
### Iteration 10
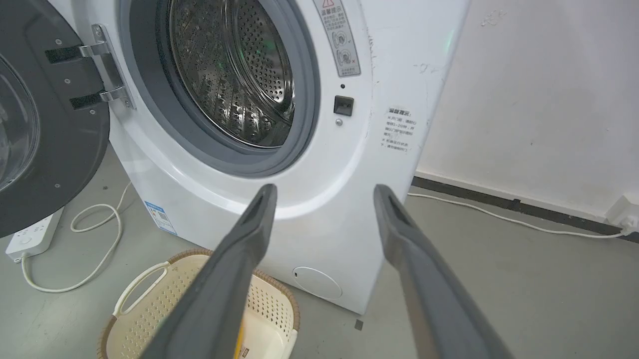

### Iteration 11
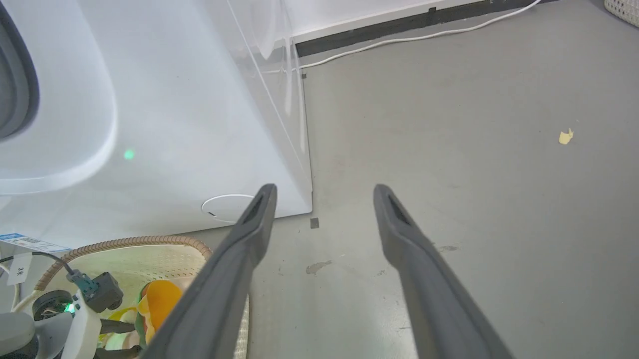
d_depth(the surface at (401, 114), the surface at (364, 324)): 5.9 in
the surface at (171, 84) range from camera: 8.6 in
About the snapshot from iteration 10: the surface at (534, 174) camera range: 27.3 in
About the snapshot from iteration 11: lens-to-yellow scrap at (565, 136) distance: 17.9 in
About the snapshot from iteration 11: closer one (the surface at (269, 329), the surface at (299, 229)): The surface at (269, 329)
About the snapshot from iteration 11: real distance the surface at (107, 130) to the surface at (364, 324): 16.3 in
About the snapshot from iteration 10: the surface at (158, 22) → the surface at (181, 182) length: 11.3 in
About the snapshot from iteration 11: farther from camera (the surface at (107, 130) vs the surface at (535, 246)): The surface at (535, 246)
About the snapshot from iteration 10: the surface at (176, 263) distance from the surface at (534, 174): 37.5 in
